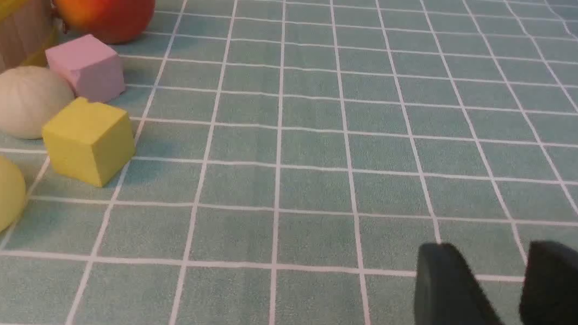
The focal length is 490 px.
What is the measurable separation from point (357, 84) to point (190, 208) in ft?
0.624

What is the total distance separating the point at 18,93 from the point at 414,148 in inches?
10.71

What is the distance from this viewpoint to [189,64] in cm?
42.6

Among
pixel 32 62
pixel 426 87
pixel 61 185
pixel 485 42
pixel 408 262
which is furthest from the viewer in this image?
pixel 485 42

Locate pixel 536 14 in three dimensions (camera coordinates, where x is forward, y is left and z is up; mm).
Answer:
(543, -273, 163)

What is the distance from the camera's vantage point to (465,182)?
0.341m

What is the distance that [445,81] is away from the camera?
43.3cm

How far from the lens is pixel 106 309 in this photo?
25.6cm

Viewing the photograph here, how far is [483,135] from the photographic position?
0.381 m

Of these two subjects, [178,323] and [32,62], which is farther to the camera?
[32,62]

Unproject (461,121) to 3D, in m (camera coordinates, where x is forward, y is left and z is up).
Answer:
(0.392, -0.138, 0.033)

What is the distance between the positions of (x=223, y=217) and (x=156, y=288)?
0.060m

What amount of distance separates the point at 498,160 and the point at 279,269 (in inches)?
7.45

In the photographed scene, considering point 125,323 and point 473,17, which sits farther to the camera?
point 473,17

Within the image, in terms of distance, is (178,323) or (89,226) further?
(89,226)

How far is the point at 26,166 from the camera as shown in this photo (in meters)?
0.327

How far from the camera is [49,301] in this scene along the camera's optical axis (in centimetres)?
25.8

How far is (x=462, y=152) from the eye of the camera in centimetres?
36.5

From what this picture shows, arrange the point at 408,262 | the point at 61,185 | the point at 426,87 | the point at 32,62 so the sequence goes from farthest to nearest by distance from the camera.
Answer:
the point at 426,87 > the point at 32,62 > the point at 61,185 > the point at 408,262

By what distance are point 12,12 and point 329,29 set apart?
0.896ft

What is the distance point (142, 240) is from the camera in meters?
0.289

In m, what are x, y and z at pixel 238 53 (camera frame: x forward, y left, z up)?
(0.443, 0.045, 0.098)

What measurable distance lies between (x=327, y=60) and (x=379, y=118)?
8.9 centimetres
